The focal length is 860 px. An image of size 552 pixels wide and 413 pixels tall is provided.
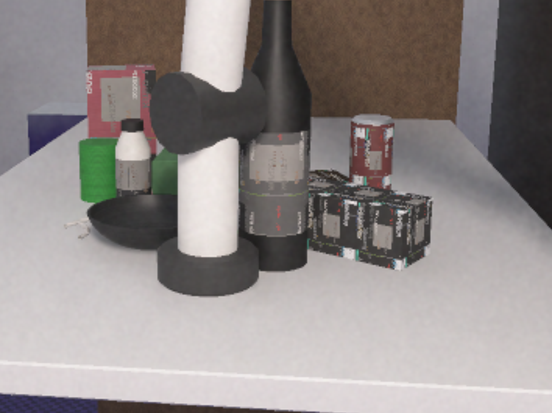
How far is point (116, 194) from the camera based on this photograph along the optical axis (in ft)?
3.719

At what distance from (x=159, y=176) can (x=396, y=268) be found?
0.342 m

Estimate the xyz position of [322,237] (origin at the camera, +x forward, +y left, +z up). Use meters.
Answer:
(0.987, -0.052, -0.035)

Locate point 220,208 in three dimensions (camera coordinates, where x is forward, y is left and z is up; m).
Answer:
(0.851, 0.055, -0.002)

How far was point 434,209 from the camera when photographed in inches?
46.42

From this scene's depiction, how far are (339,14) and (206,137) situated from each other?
1.076m

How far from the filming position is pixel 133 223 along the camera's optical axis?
1.053m

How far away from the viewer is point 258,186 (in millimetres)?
905

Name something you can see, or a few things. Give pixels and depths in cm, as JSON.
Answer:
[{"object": "bottle", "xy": [278, 147], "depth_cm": 89.0}, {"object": "can", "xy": [371, 150], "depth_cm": 107.0}, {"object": "bowl", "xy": [136, 215], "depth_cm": 106.2}]

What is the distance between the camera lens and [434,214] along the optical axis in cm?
115.7

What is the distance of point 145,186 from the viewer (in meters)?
1.123

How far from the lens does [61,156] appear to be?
57.12 inches

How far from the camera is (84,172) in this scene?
1.166 meters

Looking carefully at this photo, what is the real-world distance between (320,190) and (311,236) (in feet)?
0.173
